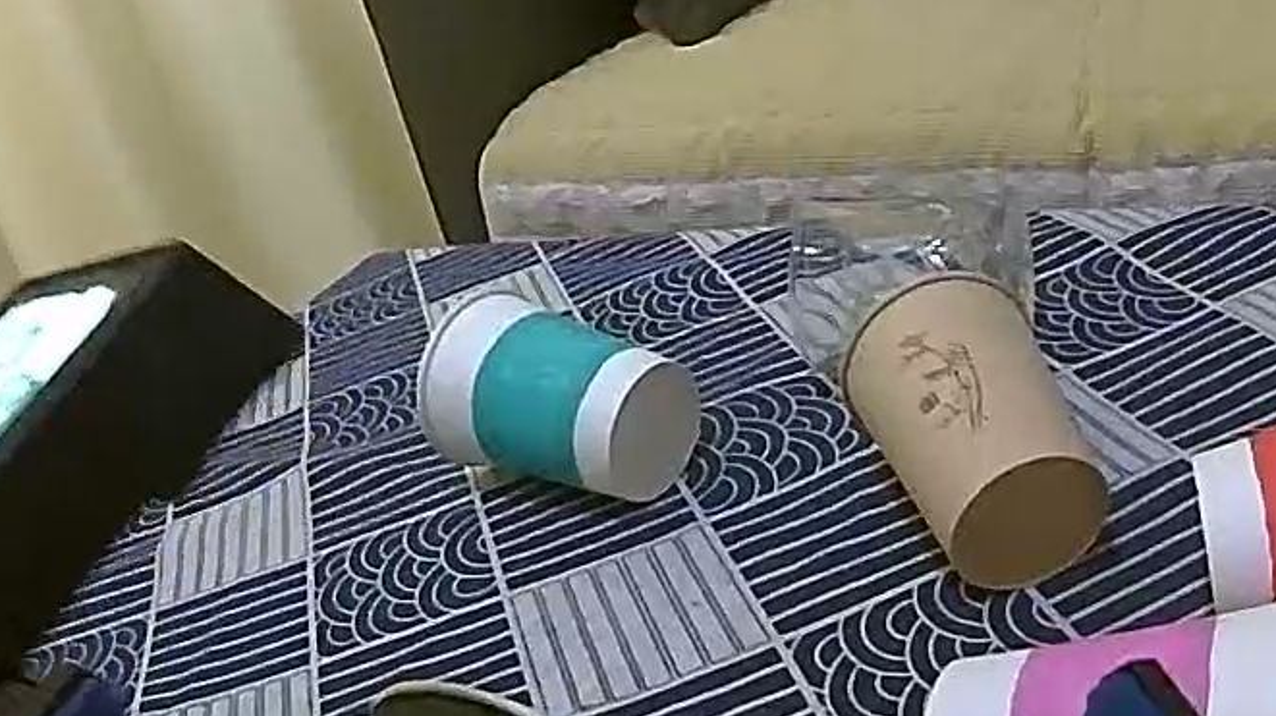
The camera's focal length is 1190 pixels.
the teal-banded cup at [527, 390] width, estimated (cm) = 6.0
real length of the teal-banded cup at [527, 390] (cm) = 11.0
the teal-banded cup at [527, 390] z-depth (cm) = 43.8
